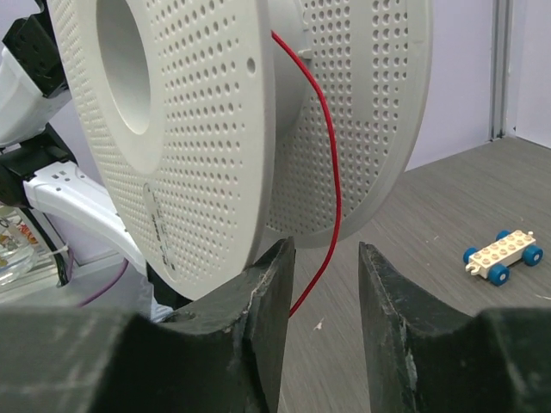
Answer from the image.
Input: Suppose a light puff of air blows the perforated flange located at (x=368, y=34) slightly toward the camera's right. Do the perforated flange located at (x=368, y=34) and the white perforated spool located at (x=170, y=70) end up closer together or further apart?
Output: further apart
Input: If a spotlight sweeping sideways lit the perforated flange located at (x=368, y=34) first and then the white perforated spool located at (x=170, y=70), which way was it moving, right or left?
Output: left
